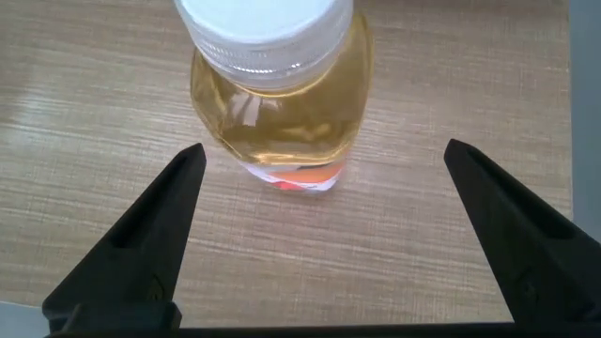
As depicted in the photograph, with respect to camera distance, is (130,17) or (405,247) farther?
(130,17)

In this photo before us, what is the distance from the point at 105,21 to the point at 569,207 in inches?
16.34

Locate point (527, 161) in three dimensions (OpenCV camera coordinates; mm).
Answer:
(172, -5, 230)

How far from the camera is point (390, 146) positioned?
0.781 ft

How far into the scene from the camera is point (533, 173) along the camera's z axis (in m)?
0.227

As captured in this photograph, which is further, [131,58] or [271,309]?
[131,58]

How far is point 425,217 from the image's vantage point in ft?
0.739

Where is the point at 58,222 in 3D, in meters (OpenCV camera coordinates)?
(-0.192, 0.043, 0.244)

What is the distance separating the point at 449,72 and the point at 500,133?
0.204 ft

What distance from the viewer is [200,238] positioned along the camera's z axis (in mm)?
233

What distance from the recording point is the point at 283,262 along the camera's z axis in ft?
0.737

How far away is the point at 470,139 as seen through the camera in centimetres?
23.5

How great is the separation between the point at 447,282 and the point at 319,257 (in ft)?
0.298

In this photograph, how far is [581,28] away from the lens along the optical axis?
0.252 meters

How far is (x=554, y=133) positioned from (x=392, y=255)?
0.515 ft

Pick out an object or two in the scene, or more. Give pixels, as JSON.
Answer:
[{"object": "bottle", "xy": [278, 84]}]

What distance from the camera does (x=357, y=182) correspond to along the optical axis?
23.4cm
